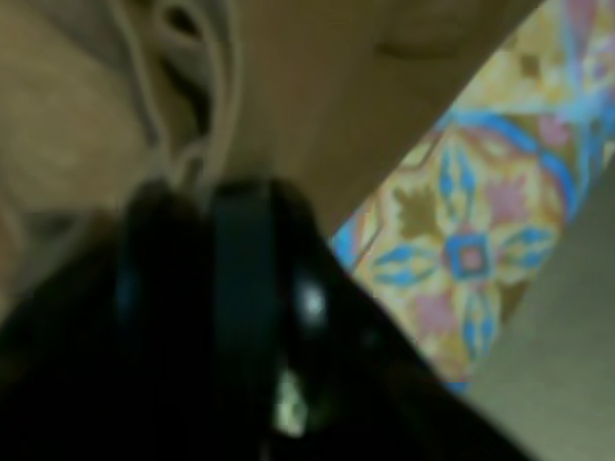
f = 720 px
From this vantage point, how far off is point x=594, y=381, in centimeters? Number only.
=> 118
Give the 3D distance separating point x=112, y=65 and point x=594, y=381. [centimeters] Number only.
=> 117
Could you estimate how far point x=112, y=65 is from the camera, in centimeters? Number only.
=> 15
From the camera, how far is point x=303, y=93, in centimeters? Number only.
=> 17
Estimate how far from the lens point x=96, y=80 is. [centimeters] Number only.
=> 15
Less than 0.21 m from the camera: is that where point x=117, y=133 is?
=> Yes.
